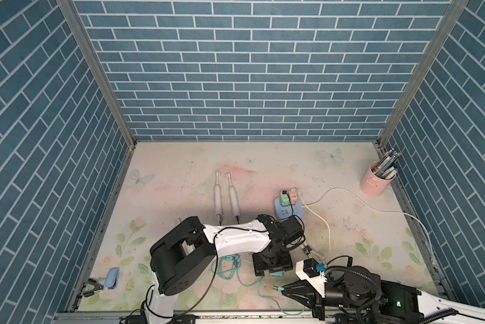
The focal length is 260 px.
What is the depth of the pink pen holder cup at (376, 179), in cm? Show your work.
Opposite edges: (367, 194), (385, 164)
Physical size ≈ 13.2 cm
Apparent size = sqrt((385 - 367)^2 + (194 - 164)^2) = 35 px
Depth = focal length * physical size / apparent size = 260 * 13.2 / 35 = 98.1 cm
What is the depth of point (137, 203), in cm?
102.7
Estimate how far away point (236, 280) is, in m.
0.84
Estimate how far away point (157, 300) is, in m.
0.55
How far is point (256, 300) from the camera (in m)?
0.81
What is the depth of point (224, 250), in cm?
52.9
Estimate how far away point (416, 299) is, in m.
0.56
